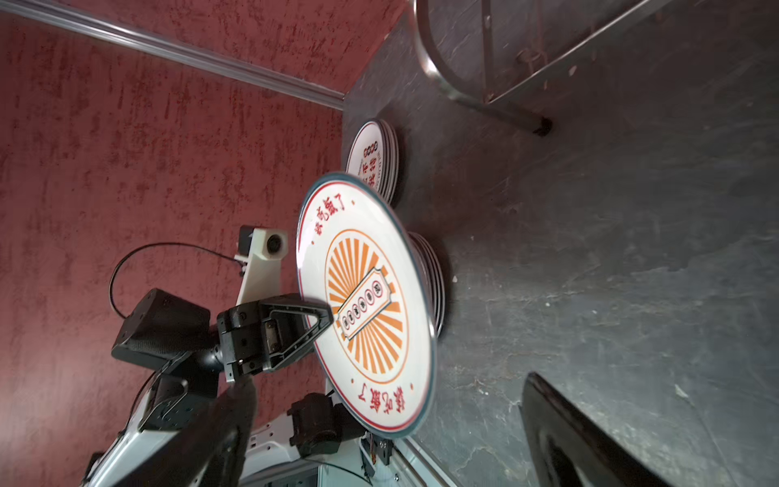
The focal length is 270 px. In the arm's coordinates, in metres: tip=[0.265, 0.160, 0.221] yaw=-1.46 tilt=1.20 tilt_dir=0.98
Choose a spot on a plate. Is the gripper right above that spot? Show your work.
Plate: at (361, 272)
Where the gripper would land: (657, 347)
Gap right in the image ≈ -0.100 m
Gap up in the image ≈ 0.047 m
Image right, in the arm's axes = (cos(yaw), sin(yaw)) = (cos(-1.46), sin(-1.46)) = (0.111, -0.994)
Image up, in the arm's axes = (-sin(yaw), cos(yaw)) = (0.994, 0.111)
Move = gap right × image right + gap up × image up = -0.100 × (0.111, -0.994) + 0.047 × (0.994, 0.111) = (0.036, 0.105) m
New position = tip + move = (0.265, 0.160) + (0.036, 0.105) = (0.301, 0.265) m
Distance to move = √(0.036² + 0.105²) = 0.111 m
Lined up (within 0.02 m)? 0.111 ≥ 0.02, so no
